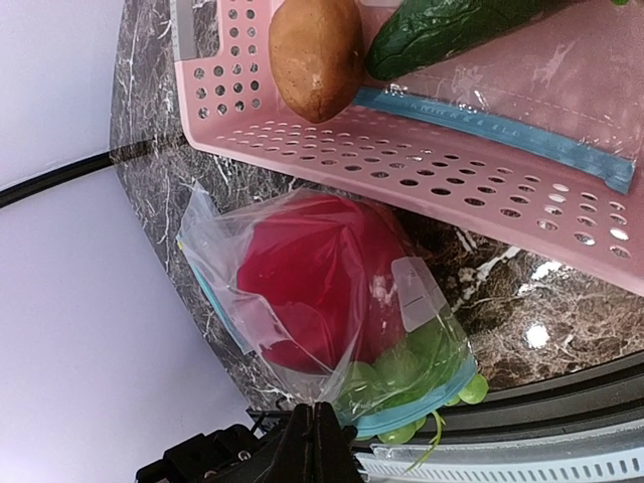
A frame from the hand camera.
I want to know how far point x=261, y=76 is from point x=186, y=396. I need it in cm.
Answer: It comes to 65.4 cm.
How much further from the camera does point x=50, y=325 appear to be than point x=561, y=47? I need it in cm.
Answer: Close to 45.6 cm.
Measure point x=50, y=325 to point x=307, y=416, straight line. I need it in cm.
Answer: About 75.5 cm apart.
How far does point x=261, y=76 lie from the point of view of this shot? I need it in cm.
Answer: Approximately 25.1 cm.
